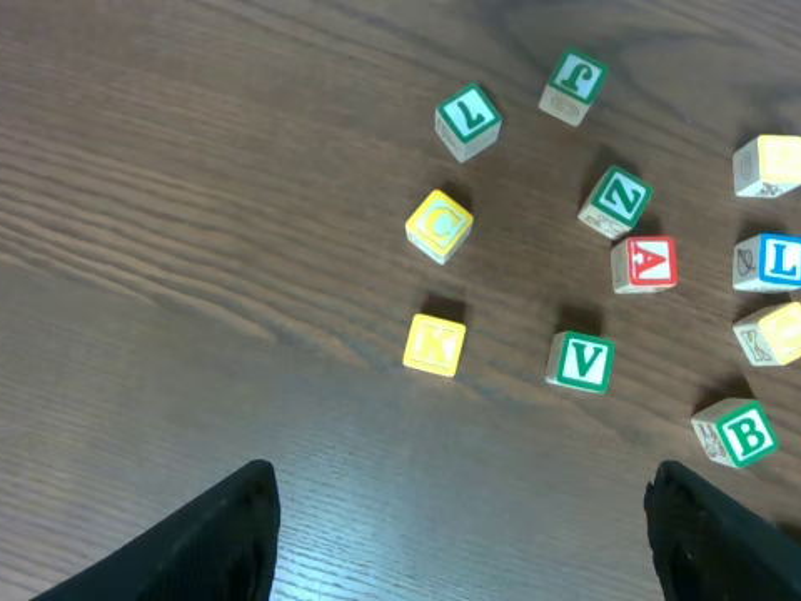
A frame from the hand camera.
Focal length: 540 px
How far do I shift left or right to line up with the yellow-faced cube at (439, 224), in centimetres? left: 1.2 cm
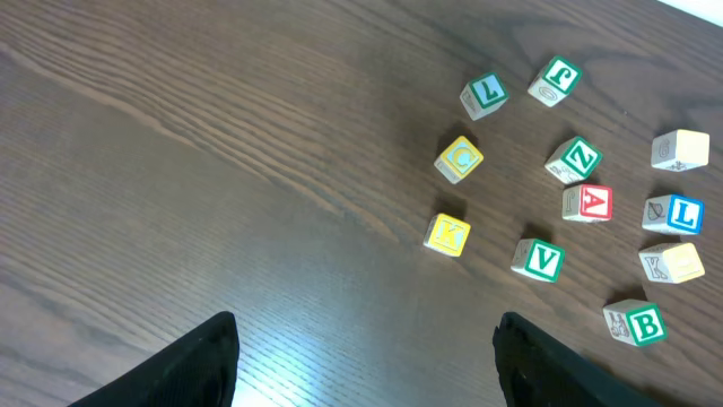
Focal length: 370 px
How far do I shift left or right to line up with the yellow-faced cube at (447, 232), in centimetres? right: 7.3 cm
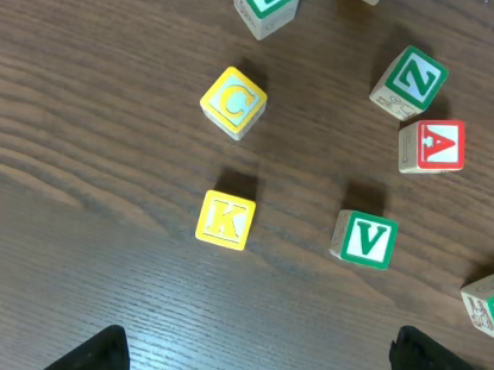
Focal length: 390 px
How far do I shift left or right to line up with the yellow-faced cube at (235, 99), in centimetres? left: 1.3 cm
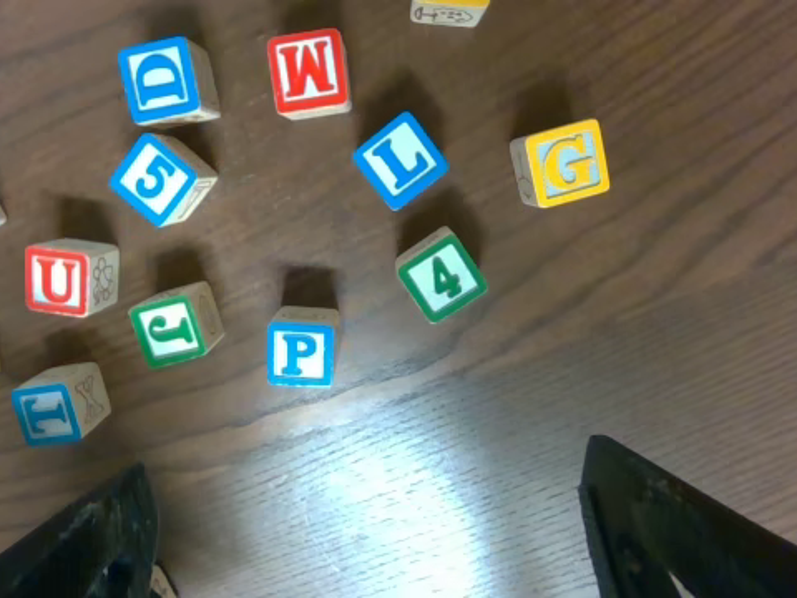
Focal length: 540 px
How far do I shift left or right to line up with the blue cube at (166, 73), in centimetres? left: 7.8 cm
